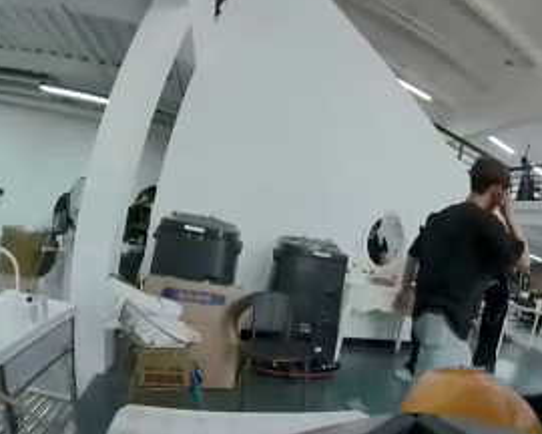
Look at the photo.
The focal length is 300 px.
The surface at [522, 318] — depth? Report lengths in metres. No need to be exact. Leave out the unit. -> 5.60
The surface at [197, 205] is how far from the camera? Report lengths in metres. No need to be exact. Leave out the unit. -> 2.81
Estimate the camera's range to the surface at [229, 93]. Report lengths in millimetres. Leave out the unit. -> 2858
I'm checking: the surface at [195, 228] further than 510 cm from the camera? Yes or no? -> no
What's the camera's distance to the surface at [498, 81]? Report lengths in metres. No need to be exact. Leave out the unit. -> 5.81
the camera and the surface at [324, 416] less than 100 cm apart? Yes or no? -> yes
